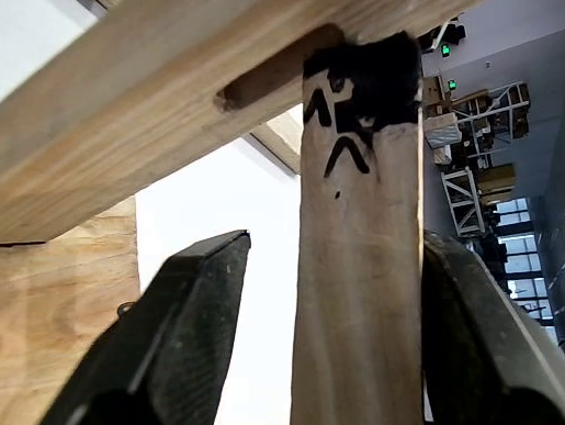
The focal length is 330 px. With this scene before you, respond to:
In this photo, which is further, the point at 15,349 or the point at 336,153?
the point at 15,349

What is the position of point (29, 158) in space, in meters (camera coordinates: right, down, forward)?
(-0.065, -0.014, 0.091)

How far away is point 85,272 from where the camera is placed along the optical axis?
0.150m

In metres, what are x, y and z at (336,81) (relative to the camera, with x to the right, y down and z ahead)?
(0.012, -0.028, 0.072)

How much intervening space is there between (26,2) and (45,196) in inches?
4.22

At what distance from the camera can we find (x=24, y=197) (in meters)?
0.106

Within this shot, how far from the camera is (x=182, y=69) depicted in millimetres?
76

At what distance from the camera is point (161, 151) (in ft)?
0.344

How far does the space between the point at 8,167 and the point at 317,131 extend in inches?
3.24

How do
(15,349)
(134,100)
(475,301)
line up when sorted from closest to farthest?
(475,301) < (134,100) < (15,349)

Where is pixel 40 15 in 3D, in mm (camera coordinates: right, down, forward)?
(-109, -88, 160)

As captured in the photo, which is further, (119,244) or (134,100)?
(119,244)

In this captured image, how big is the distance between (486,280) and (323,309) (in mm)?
34

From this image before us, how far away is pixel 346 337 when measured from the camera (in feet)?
0.232

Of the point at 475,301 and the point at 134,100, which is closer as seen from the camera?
the point at 475,301

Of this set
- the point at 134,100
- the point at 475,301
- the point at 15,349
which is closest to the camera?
the point at 475,301

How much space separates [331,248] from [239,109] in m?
0.046

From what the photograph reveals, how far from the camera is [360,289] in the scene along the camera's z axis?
2.76 inches

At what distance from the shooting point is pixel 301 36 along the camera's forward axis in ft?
0.233

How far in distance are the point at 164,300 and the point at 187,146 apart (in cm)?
5.6

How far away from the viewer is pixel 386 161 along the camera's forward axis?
66 millimetres

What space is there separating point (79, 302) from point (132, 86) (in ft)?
0.351

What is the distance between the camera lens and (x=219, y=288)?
7.6 cm
